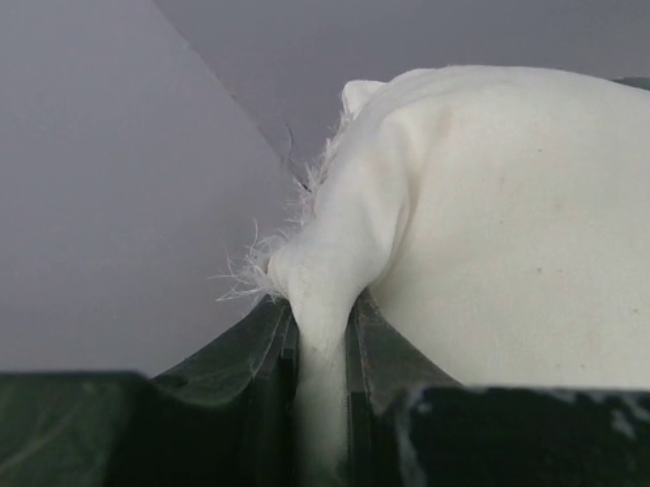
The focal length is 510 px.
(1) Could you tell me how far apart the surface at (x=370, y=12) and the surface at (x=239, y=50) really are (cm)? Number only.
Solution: 12
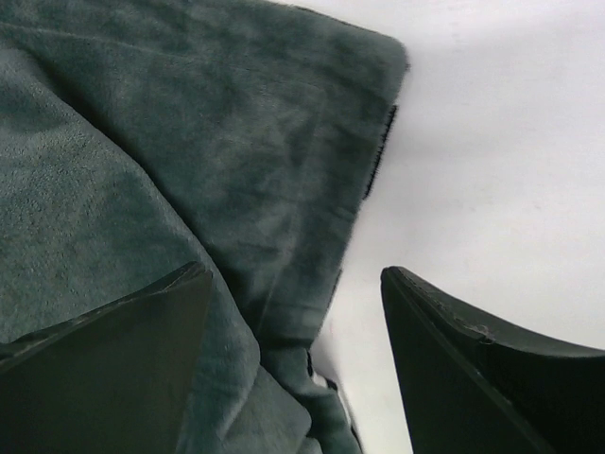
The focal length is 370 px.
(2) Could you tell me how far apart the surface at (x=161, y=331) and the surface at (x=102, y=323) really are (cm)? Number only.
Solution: 2
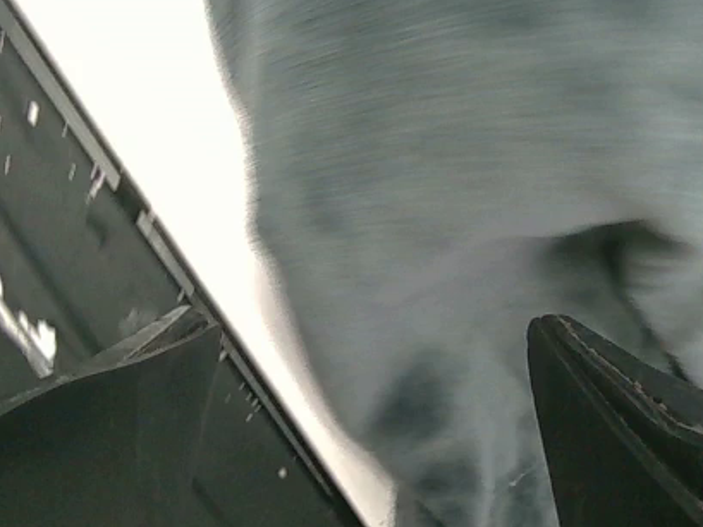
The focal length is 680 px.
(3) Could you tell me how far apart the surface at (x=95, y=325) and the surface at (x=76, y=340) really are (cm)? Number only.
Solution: 1
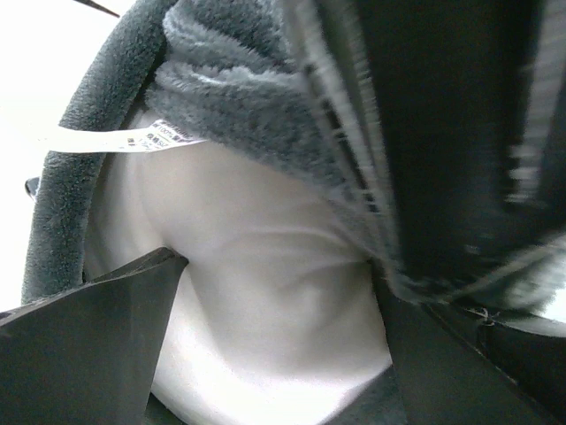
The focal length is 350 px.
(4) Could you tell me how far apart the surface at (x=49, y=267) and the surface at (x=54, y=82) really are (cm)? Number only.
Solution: 52
